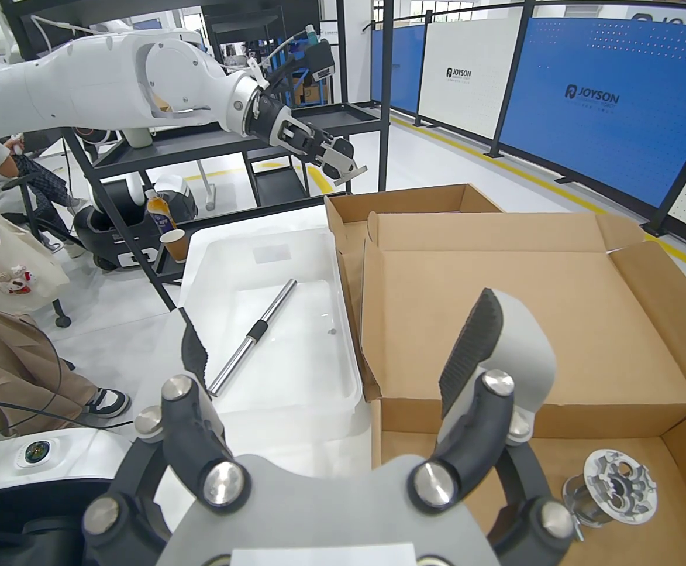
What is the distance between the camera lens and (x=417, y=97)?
2623 mm

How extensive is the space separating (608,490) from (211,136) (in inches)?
38.21

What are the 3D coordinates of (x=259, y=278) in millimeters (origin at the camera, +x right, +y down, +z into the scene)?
(-150, -5, 496)

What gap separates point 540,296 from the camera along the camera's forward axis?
1.050 ft

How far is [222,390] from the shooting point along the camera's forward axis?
349 mm

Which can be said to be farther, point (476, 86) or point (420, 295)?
point (476, 86)

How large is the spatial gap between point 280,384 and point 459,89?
2.708 meters

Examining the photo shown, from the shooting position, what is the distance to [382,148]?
804 mm

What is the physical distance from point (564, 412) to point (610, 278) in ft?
0.631

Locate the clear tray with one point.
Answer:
(303, 369)

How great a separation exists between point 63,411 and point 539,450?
1099 mm

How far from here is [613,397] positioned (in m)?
0.242

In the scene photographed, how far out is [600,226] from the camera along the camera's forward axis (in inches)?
14.53

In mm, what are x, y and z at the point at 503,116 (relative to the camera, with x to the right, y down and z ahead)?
(1175, -1219, 1980)

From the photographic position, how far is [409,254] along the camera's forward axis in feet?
1.260

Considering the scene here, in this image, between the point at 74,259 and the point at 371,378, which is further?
the point at 74,259

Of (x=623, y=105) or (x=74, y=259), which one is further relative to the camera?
(x=74, y=259)

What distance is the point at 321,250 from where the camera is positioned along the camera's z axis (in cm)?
47.2
